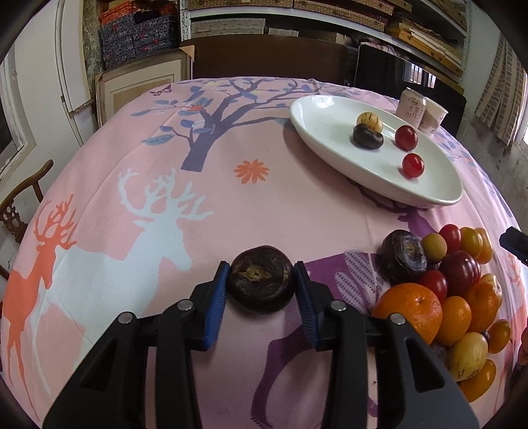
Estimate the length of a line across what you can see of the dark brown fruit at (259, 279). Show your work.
True size ≈ 3.8 cm
Edges: (255, 247), (264, 313)
Apparent size = √((264 - 255)² + (313 - 247)²) = 67 px
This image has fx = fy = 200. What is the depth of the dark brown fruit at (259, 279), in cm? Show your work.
Depth = focal length × true size / apparent size = 200 × 3.8 / 67 = 11.3 cm
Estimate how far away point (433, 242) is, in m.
0.122
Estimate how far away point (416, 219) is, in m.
0.163
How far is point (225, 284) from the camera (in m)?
0.108
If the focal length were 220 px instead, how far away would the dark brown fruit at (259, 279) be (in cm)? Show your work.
Depth = focal length × true size / apparent size = 220 × 3.8 / 67 = 12.5 cm
